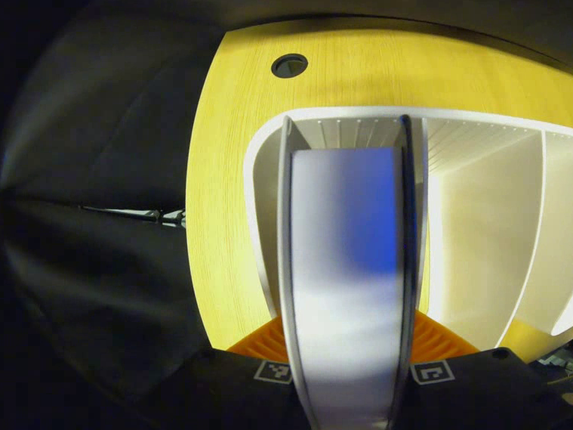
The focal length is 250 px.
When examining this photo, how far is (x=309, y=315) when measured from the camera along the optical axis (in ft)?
0.240

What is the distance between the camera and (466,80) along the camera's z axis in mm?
245

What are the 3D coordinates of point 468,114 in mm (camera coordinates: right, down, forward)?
(85, -56, 83)

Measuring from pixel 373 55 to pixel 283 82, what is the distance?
15.0 cm

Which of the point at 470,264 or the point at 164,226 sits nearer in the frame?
the point at 470,264

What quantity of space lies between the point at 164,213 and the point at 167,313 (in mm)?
370

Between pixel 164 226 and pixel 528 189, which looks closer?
pixel 528 189

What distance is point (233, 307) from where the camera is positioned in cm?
30.6

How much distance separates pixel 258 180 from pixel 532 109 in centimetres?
46.9

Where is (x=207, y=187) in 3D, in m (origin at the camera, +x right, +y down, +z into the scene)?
(-0.110, -0.041, 0.320)

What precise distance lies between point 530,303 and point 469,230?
141 millimetres

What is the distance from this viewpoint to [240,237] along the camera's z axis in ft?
1.006

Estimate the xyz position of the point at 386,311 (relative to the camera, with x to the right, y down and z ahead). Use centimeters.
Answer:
(2.9, 3.5, 6.6)

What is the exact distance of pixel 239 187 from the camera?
0.312m

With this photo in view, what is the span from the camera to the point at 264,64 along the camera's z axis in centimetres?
32.0

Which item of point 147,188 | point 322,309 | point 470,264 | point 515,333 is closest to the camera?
point 322,309

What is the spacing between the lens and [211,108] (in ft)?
1.088

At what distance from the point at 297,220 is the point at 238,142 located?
0.275 metres

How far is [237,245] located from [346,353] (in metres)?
0.252

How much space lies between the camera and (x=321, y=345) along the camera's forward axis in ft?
0.233

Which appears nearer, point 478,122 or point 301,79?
point 478,122

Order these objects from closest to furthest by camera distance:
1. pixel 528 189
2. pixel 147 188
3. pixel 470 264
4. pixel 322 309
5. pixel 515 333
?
pixel 322 309 → pixel 528 189 → pixel 470 264 → pixel 515 333 → pixel 147 188

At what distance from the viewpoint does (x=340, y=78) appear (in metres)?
0.294
